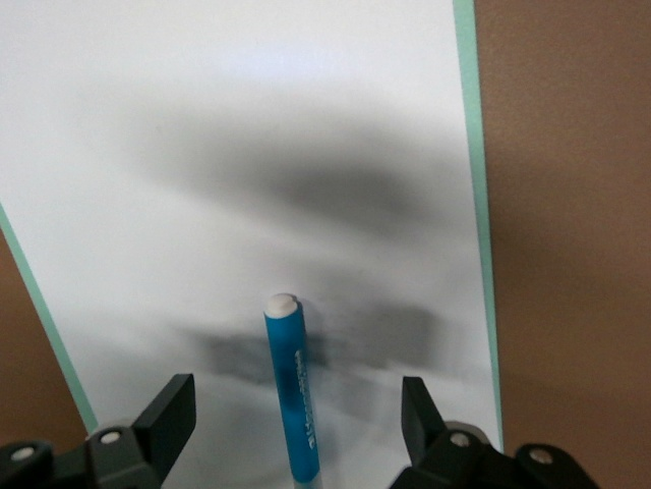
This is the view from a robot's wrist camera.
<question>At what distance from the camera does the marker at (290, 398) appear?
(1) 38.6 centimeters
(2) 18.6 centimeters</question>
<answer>2</answer>
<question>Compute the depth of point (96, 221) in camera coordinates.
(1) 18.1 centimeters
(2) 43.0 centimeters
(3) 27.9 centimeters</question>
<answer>1</answer>
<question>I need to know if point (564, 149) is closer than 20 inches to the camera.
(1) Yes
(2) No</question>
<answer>1</answer>
